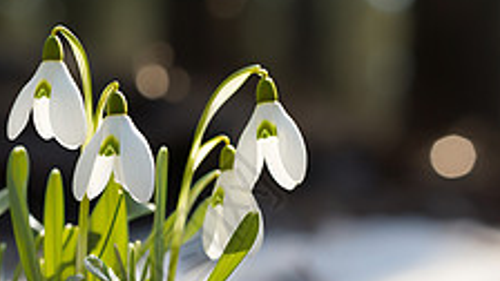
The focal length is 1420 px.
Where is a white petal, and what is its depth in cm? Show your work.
Location: (286, 148)
Edge pixels: (277, 103), (295, 186)
Span in the image = sqrt((295 - 277)**2 + (186 - 103)**2) = 85 px
Physical span ~ 2.3 cm
Depth = focal length * physical span / span in the image = 1420 * 2.3 / 85 = 38.4 cm
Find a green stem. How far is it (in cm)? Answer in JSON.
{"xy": [197, 159], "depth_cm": 40.0}
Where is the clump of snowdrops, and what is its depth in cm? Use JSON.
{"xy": [59, 259], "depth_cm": 41.6}
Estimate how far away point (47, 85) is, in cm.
37.9
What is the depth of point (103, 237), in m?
0.417
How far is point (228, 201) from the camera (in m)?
0.395
